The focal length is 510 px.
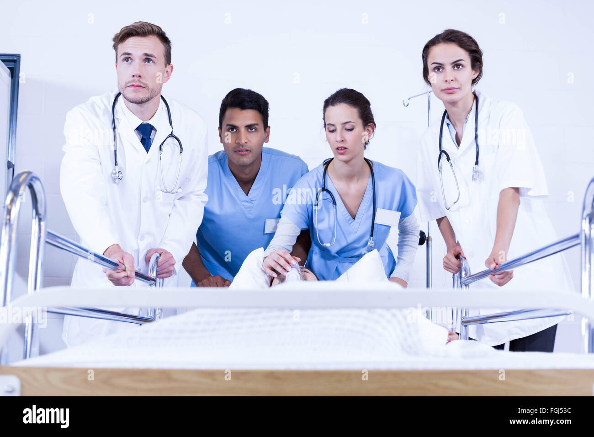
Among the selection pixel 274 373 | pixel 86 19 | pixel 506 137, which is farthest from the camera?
pixel 86 19

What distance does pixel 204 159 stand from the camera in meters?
2.04

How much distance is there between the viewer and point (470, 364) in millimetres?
733

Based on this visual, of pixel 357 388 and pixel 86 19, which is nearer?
pixel 357 388

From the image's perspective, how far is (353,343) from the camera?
833mm

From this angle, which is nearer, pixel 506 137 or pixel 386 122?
pixel 506 137

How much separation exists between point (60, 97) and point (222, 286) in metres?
1.06

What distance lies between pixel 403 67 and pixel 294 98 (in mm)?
502

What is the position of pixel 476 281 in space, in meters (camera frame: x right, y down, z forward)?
(0.63, 0.22, 1.80)

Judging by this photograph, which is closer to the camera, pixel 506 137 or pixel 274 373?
pixel 274 373

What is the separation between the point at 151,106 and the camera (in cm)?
201

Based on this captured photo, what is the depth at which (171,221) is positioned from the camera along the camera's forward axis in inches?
76.4

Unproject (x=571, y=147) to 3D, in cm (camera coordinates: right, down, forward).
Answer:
(120, -31, 224)

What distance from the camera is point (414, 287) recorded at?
2.26 metres

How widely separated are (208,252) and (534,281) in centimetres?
121

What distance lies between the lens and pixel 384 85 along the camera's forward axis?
7.32ft

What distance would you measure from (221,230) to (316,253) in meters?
0.39

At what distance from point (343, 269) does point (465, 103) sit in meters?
0.79

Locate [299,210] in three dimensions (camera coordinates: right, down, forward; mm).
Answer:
(11, -30, 1933)

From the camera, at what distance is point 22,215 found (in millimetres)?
2139

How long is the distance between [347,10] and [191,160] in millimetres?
984

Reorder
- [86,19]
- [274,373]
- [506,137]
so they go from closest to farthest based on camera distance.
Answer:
1. [274,373]
2. [506,137]
3. [86,19]

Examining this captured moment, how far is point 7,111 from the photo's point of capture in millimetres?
2094
